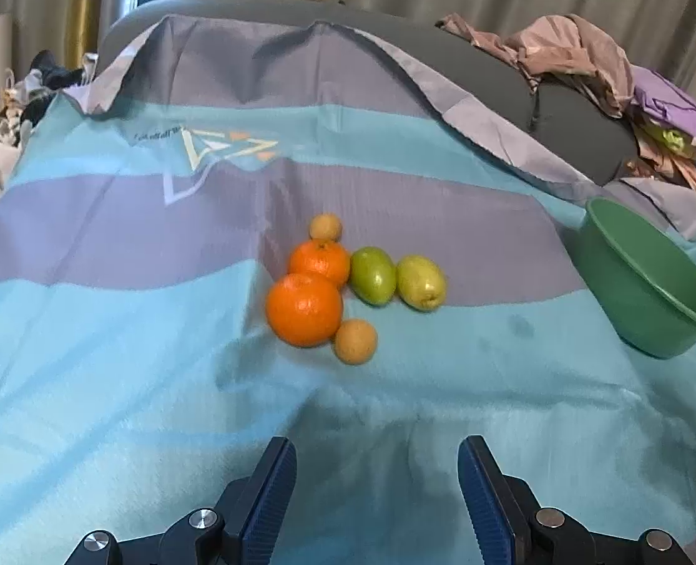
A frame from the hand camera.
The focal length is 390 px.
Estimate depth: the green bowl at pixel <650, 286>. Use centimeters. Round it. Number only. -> 25
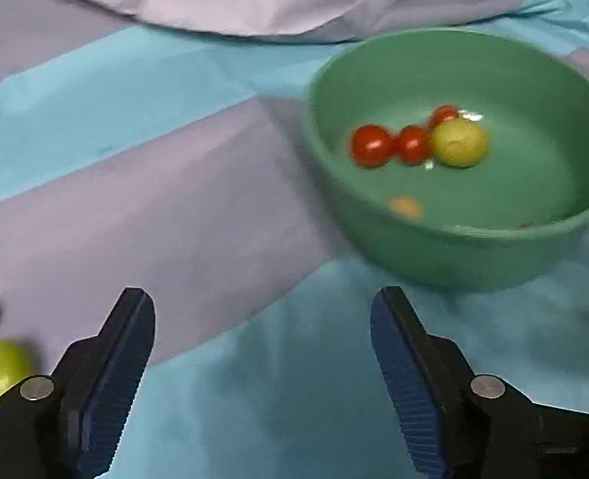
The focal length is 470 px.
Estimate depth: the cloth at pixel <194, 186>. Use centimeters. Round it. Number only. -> 32
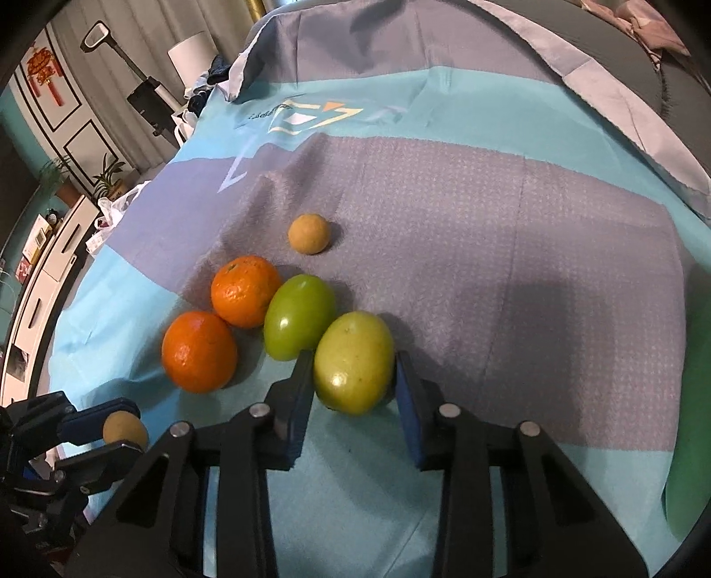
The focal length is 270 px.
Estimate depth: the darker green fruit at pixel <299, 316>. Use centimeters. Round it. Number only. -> 12
